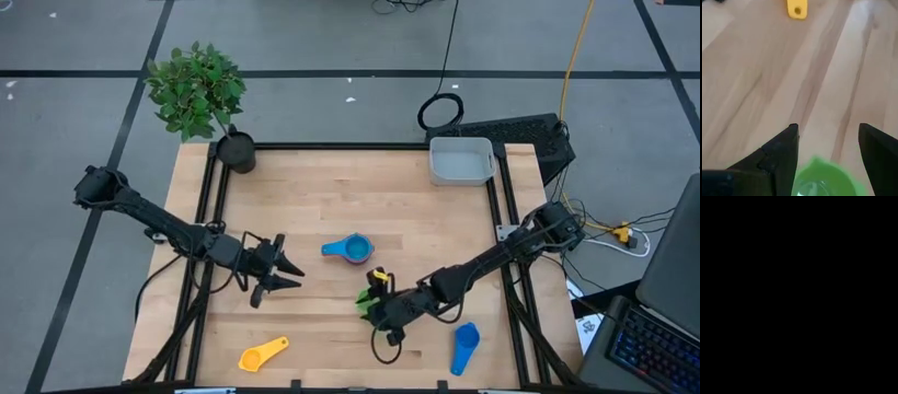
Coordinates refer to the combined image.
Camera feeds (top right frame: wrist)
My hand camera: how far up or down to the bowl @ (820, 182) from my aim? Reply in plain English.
Looks like 8.6 cm down.
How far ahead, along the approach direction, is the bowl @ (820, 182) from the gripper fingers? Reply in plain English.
Something like 4.8 cm.
